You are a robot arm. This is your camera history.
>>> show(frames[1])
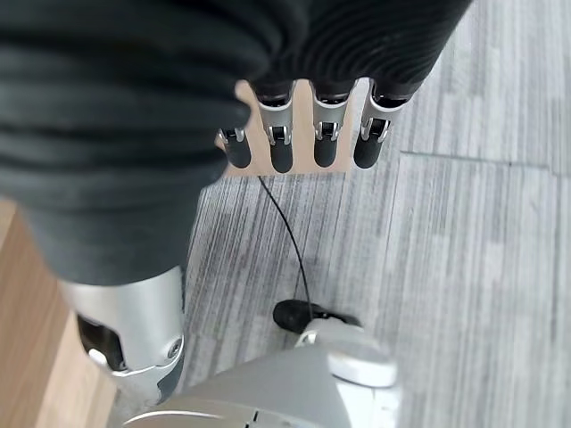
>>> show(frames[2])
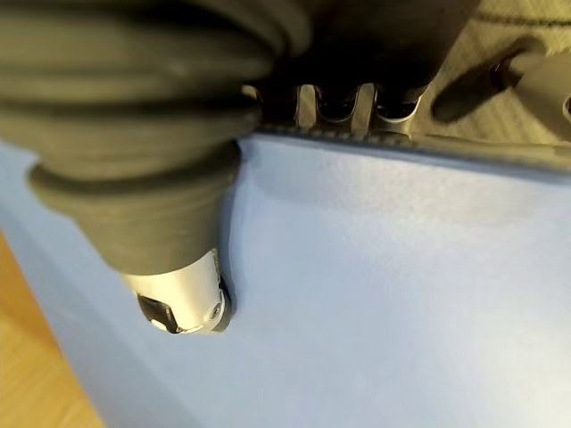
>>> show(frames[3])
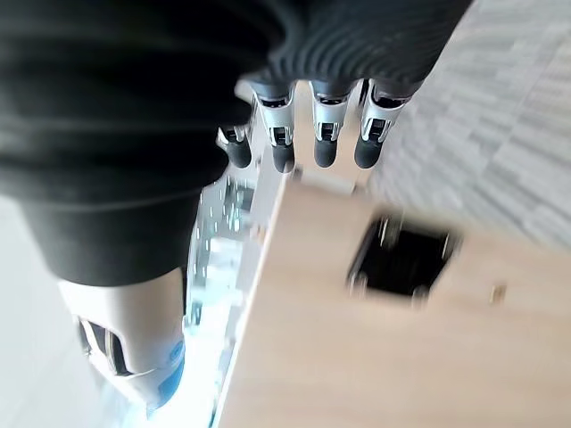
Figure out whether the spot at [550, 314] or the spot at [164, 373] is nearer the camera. spot at [164, 373]
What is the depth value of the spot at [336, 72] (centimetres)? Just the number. 7.5
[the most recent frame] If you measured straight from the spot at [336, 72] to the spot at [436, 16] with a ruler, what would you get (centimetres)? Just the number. 2.4
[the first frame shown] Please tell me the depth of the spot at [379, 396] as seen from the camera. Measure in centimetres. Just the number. 28.0
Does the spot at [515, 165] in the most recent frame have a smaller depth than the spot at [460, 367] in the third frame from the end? No.
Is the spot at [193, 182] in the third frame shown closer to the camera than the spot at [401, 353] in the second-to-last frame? Yes.
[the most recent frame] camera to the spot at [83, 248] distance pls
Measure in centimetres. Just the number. 6.1
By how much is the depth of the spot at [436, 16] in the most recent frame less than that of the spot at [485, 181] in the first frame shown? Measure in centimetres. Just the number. 52.6
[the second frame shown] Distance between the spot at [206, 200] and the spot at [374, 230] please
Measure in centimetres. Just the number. 4.1
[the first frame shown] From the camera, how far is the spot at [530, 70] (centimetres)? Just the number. 61.3
